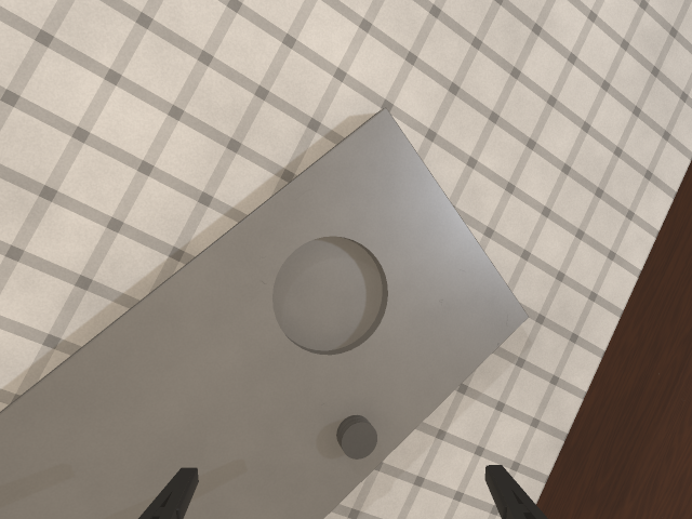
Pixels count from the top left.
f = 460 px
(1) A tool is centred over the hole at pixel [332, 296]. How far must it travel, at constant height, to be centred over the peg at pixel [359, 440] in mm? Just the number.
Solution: 60
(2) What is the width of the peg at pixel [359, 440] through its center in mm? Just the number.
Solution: 16
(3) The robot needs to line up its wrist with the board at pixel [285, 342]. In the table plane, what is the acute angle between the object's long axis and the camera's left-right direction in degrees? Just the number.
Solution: 39
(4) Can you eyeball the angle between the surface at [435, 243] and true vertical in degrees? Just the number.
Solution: 90
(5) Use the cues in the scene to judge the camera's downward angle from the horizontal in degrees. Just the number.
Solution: 72
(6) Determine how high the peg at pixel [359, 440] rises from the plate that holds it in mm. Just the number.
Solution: 8
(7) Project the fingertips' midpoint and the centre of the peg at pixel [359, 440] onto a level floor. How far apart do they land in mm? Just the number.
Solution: 22
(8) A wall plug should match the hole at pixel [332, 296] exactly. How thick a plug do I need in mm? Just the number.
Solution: 49
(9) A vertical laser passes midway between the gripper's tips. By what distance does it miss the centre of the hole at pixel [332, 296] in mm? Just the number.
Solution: 49
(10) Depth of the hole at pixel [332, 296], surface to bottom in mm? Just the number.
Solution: 7
